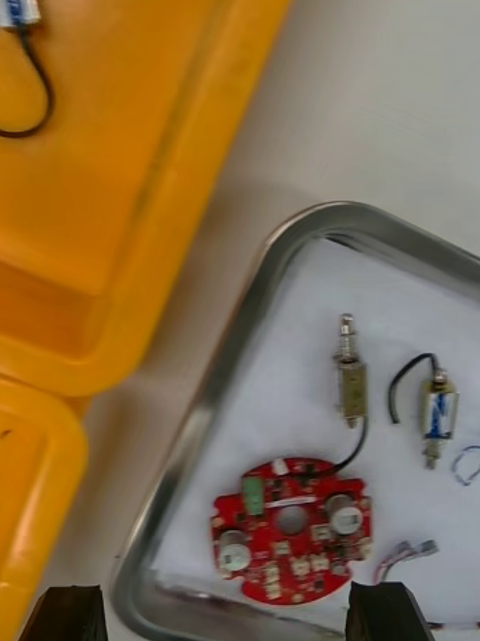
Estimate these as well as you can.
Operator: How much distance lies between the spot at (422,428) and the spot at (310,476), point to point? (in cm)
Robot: 6.7 cm
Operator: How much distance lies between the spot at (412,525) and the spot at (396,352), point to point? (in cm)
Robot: 11.5 cm
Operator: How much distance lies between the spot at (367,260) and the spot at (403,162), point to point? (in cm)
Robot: 4.8 cm
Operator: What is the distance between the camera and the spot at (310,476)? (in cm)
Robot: 29.6 cm
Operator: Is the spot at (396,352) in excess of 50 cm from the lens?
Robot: Nope
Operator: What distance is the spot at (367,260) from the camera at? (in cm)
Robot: 26.6 cm
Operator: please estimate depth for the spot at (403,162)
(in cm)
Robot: 25.7 cm
